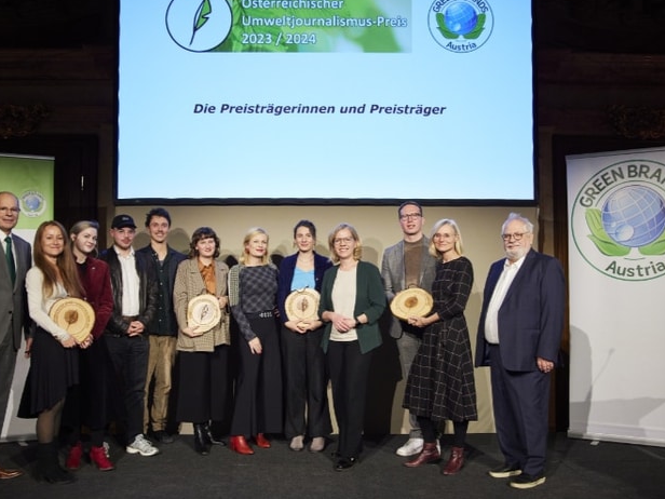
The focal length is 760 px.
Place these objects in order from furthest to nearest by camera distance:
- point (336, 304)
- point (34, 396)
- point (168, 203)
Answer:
point (168, 203)
point (336, 304)
point (34, 396)

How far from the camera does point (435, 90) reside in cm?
550

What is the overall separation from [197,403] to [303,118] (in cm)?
215

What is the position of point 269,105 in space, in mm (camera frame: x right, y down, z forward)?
(-454, -1035, 5454)

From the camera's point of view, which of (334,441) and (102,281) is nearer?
(102,281)

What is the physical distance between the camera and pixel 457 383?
4301 mm

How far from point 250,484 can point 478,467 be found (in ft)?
4.48

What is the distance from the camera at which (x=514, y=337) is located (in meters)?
3.99

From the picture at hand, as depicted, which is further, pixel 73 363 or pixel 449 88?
pixel 449 88

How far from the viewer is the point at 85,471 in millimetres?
4262

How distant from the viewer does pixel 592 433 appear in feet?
17.2

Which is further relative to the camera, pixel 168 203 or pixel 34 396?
pixel 168 203

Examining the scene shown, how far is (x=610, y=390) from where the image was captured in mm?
5197

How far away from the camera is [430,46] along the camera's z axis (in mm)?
5511

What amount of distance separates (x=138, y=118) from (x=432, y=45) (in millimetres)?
2176

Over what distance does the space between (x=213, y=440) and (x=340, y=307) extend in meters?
1.32

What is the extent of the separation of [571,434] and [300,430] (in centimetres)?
193

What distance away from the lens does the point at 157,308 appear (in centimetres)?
477

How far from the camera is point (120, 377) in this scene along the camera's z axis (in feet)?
14.9

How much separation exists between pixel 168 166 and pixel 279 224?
89 centimetres

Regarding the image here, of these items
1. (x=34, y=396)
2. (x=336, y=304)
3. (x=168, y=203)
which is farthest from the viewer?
(x=168, y=203)

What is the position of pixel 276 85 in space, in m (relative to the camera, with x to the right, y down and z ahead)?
(-0.40, -1.18, 5.46)

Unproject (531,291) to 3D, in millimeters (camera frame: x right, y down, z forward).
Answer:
(1040, 217, 4007)
